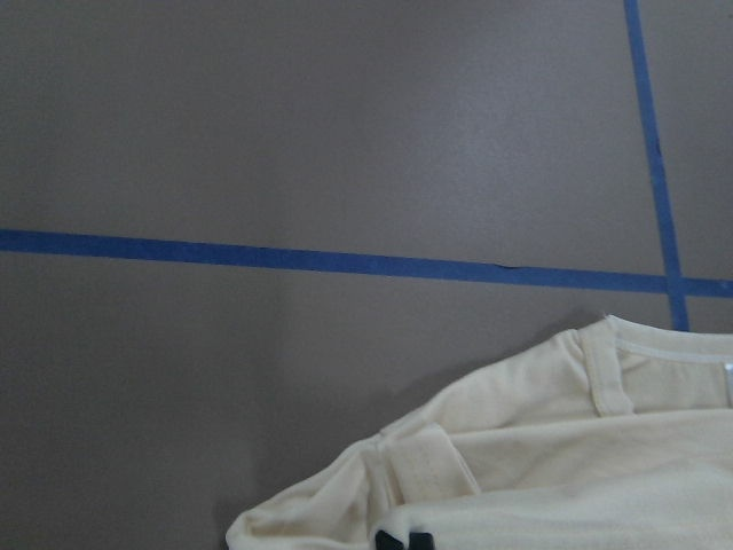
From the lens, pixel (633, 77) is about 32.3 cm away.
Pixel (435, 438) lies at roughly 23.4 cm from the camera.
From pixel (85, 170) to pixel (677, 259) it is 31.3 cm.
